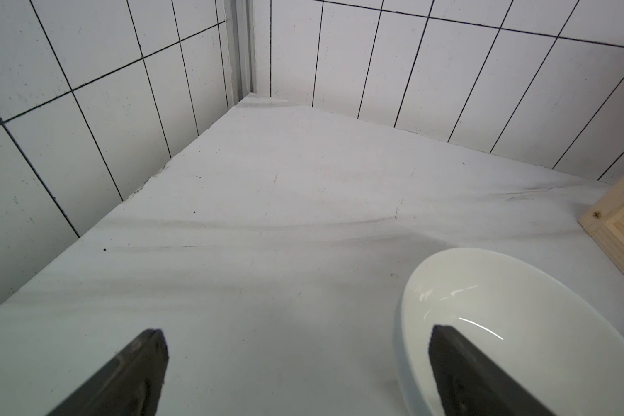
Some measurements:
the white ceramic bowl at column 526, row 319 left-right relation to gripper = Right
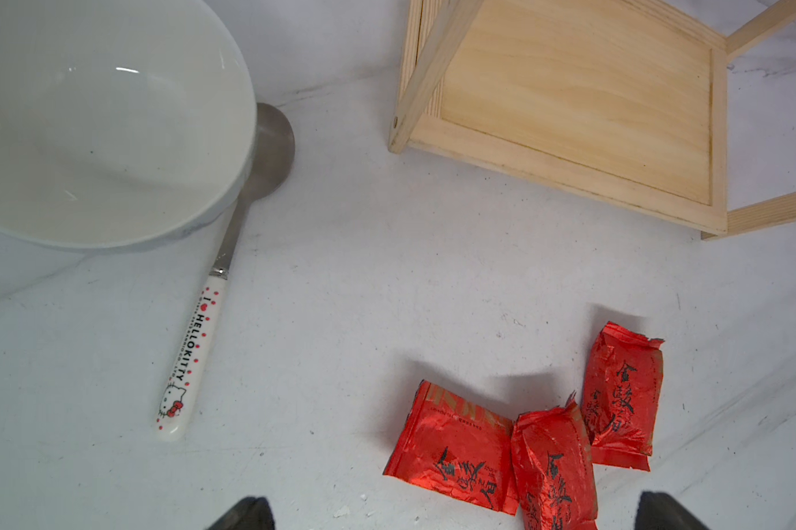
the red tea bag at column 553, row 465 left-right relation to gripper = Right
